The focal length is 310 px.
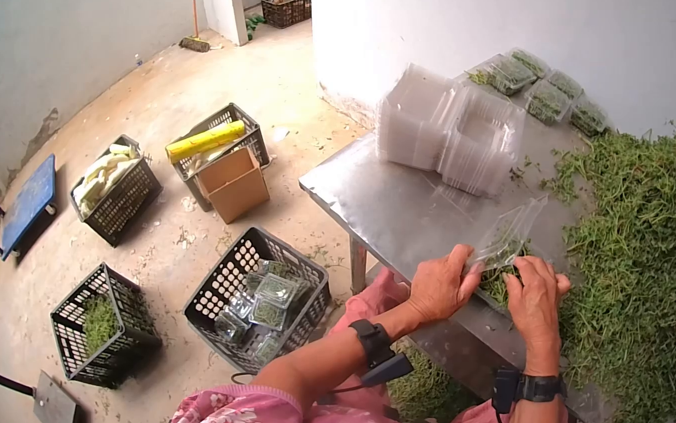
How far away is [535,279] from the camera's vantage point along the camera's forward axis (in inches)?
13.06

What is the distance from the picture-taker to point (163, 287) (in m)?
1.298

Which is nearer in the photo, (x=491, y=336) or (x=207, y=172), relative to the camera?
(x=491, y=336)

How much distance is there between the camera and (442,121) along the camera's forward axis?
44.9cm

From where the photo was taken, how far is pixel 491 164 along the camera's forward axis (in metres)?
0.434

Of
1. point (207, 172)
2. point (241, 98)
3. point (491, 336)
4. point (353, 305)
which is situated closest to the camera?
point (491, 336)

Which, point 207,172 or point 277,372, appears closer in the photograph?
point 277,372

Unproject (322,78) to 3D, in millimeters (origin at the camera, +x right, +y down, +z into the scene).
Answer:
(-119, -804, 1751)

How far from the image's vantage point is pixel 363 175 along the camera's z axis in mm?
551

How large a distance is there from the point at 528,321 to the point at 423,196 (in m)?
0.292

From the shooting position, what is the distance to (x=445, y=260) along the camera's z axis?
39.4cm

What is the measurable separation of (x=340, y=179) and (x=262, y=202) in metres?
1.016

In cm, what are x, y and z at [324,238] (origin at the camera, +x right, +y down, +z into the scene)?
(-6.3, 12.1, 139.8)

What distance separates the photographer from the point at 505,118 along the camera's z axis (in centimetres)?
46.9

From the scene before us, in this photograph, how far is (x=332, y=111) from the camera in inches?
73.60

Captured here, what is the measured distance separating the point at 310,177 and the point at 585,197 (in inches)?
23.48

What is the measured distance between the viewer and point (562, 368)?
0.339 m

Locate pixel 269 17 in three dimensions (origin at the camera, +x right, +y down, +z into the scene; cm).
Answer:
(-73.5, -183.0, 248.4)

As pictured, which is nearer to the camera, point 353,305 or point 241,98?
point 353,305

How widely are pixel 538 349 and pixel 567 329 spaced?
0.453ft

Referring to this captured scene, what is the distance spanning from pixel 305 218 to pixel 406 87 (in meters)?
1.023

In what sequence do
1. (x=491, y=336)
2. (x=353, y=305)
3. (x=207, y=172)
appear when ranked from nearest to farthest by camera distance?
1. (x=491, y=336)
2. (x=353, y=305)
3. (x=207, y=172)

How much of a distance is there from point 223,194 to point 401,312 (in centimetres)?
110.2
